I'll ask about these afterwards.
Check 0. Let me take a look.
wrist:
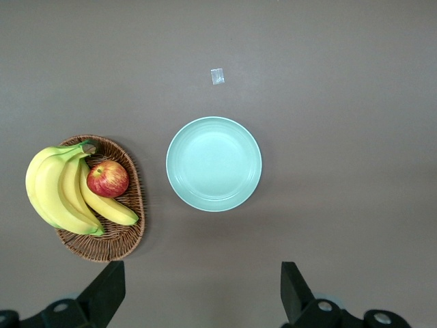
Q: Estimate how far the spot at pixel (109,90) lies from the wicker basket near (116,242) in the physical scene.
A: The distance separating the wicker basket near (116,242) and the spot at pixel (109,90) is roughly 336 mm.
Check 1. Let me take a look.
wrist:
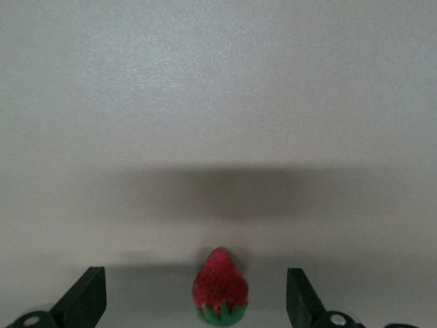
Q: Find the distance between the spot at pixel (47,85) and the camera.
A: Along the camera's viewing axis, the spot at pixel (47,85) is 167 mm out.
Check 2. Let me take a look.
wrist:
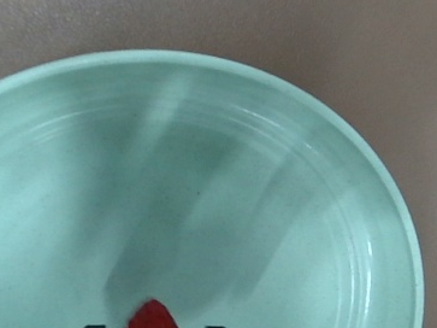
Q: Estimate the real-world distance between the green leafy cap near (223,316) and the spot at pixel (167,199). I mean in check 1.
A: The direct distance between the green leafy cap near (223,316) and the spot at pixel (167,199) works out to 69 mm.
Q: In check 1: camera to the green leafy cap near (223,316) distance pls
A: The green leafy cap near (223,316) lies at roughly 160 mm from the camera.
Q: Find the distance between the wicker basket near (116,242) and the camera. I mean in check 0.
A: Seen from the camera, the wicker basket near (116,242) lies at a depth of 596 mm.
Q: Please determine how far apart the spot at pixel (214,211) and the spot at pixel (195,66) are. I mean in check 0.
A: The distance separating the spot at pixel (214,211) and the spot at pixel (195,66) is roughly 302 mm.
